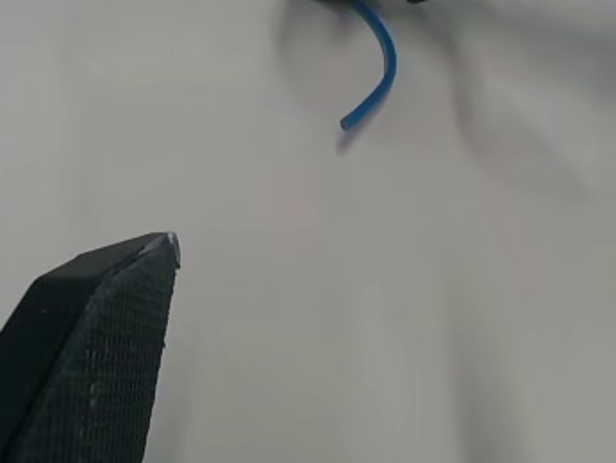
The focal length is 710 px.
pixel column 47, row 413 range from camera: 6.4 centimetres
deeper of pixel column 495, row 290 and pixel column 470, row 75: pixel column 470, row 75
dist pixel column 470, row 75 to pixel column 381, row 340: 13.9 centimetres
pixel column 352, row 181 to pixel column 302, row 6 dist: 12.4 centimetres
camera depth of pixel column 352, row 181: 24.7 centimetres
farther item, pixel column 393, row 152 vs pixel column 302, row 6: pixel column 302, row 6
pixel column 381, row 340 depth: 19.6 centimetres
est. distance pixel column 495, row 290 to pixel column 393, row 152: 7.3 centimetres
